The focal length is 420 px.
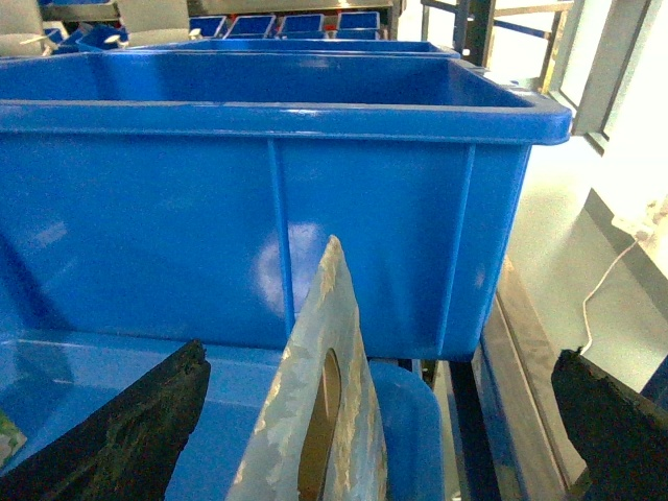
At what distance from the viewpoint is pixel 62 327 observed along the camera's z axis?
0.977 ft

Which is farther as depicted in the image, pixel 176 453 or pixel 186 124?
pixel 186 124

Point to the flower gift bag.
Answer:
[318,419]

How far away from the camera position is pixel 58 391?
0.287 metres

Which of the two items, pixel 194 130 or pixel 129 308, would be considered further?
pixel 129 308

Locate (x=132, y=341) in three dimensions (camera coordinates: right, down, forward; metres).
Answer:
(-0.146, 0.058, 0.290)

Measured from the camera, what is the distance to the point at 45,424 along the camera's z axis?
26.6 cm

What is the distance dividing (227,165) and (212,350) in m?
0.132

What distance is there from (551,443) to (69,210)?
30.0 centimetres

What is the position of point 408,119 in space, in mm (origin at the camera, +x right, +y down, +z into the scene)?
(31, -65, 197)

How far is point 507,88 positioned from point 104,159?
0.237m

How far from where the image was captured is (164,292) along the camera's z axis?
0.879 feet

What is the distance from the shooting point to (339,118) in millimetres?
198

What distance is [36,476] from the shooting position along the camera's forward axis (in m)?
0.061

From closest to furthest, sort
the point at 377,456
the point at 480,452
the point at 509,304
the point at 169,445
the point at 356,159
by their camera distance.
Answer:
the point at 169,445
the point at 377,456
the point at 356,159
the point at 480,452
the point at 509,304

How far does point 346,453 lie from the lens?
12.3 centimetres

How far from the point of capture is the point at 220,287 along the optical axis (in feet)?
0.851

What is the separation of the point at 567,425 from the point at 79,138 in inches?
9.66
